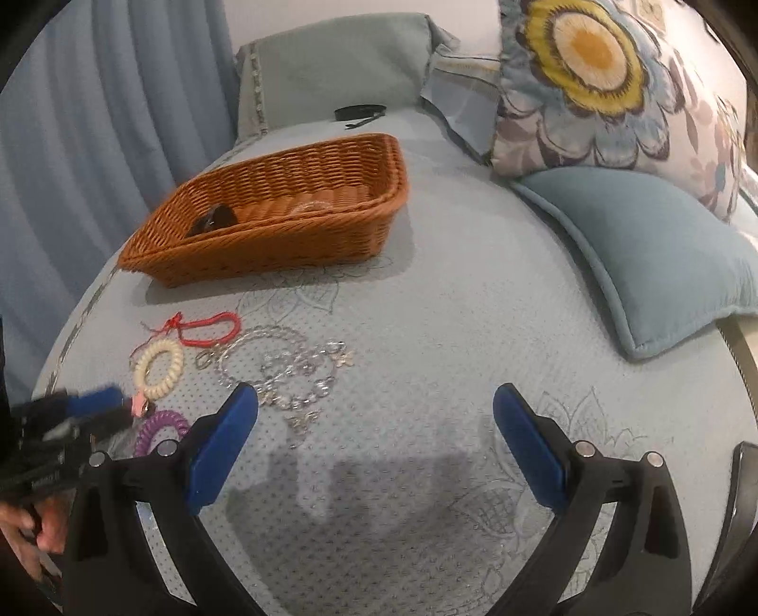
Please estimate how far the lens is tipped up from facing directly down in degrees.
43
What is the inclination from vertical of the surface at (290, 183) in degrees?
26
